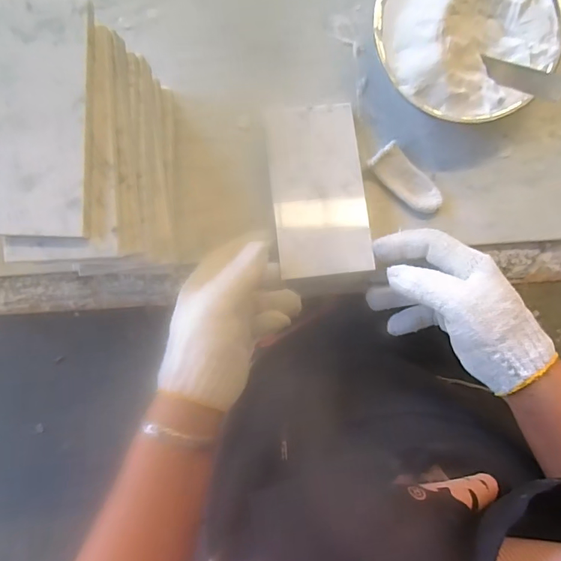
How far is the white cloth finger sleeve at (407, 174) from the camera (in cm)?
38.7
